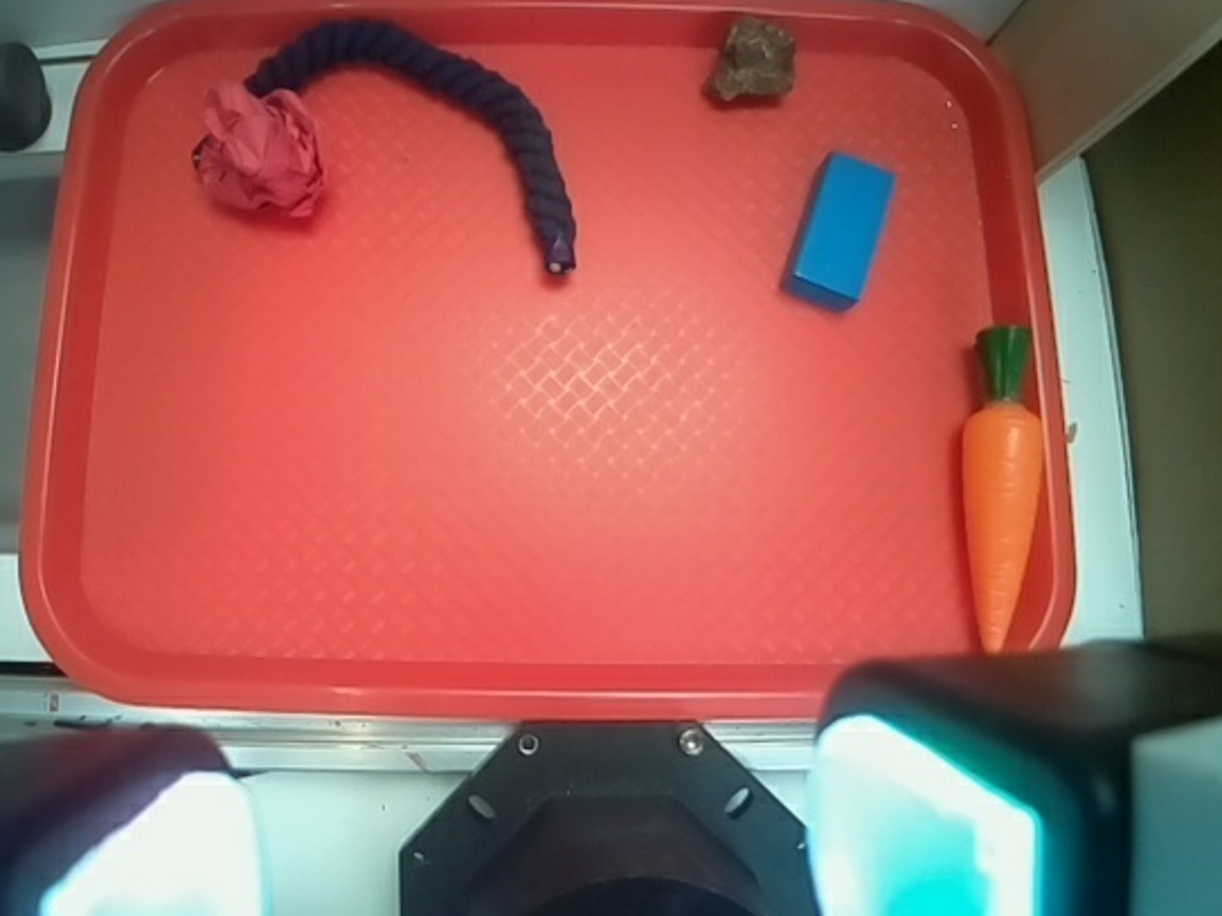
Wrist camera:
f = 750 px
Question: Is the left half of the image free of the blue block at column 842, row 228? Answer in JSON.
Answer: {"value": "yes"}

Question: Suppose the picture is drawn on a screen starting at its top row. Which shows up first, the blue block at column 842, row 228 or the carrot at column 1002, row 485? Answer in JSON.
Answer: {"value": "the blue block"}

Question: Trimming the picture strip by strip from its top, does the carrot at column 1002, row 485 survive longer than the blue block at column 842, row 228? Answer in JSON.
Answer: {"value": "yes"}

